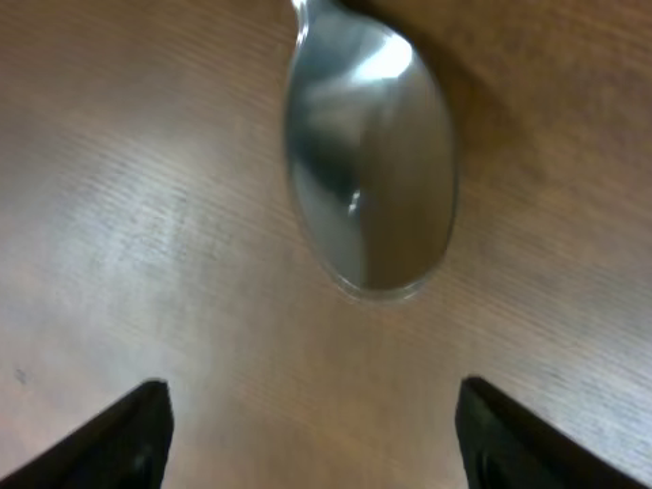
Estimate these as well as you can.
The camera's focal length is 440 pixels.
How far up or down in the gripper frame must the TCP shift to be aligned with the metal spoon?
up by 51 mm
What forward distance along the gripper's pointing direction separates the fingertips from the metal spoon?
roughly 36 mm
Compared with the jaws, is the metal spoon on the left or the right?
right
